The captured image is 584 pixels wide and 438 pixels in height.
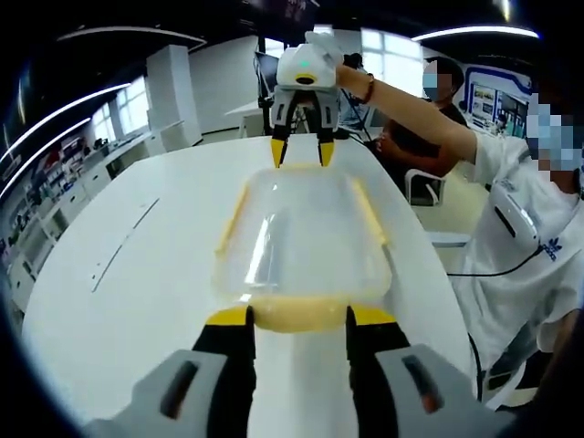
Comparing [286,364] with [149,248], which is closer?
[286,364]

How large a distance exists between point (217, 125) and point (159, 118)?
4.963 ft

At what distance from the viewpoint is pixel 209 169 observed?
506 millimetres

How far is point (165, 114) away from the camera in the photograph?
285.2 cm

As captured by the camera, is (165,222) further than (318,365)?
Yes

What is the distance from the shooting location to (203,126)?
3.971m

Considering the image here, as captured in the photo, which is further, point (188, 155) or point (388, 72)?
point (388, 72)

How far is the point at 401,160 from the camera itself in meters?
0.806

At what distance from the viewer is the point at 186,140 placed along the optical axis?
3260 millimetres

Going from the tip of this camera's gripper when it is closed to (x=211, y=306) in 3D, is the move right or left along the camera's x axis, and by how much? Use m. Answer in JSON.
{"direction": "left", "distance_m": 0.097}

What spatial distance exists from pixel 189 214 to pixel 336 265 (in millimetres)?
288

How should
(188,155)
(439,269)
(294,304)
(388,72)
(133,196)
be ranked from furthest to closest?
(388,72) > (188,155) > (133,196) > (439,269) > (294,304)

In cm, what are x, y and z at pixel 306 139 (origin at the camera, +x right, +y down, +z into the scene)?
(3.1, -28.2, 64.5)

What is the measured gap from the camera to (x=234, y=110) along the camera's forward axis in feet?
6.426

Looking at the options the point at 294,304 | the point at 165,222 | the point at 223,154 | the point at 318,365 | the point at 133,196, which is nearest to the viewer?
the point at 294,304

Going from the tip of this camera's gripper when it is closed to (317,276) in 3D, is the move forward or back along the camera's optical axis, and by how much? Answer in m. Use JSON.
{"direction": "forward", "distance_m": 0.087}

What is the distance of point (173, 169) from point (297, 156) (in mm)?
437

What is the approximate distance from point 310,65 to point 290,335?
0.296m

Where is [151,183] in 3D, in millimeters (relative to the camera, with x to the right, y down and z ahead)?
(-482, -114, 493)

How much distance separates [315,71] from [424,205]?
106.2 centimetres

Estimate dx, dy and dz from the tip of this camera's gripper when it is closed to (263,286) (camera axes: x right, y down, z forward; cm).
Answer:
(-3.5, 2.6, 7.8)

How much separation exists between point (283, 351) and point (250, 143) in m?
0.669

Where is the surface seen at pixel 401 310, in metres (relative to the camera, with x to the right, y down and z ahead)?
(0.113, 0.100, 0.170)

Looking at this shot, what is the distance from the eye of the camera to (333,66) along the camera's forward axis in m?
0.176

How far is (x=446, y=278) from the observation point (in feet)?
0.612

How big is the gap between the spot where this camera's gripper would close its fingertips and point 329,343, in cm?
8.3

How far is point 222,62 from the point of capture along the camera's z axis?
307.1cm
